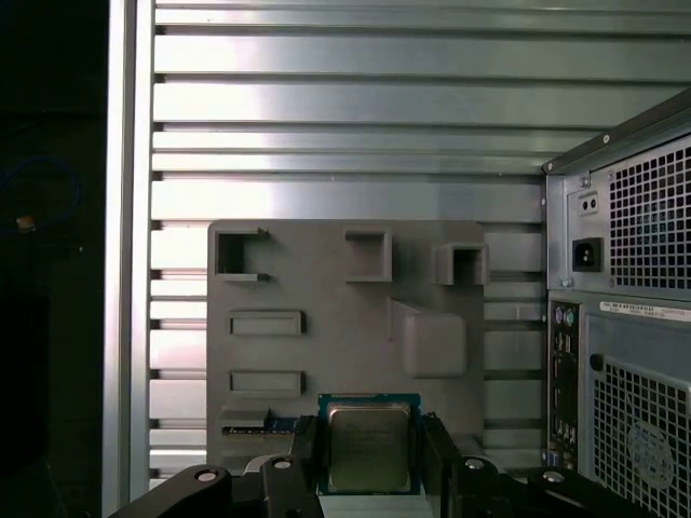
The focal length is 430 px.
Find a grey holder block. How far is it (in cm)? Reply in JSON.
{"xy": [430, 337], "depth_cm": 19.7}
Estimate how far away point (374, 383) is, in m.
0.336
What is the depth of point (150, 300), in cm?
34.3
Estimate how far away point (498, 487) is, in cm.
9.8
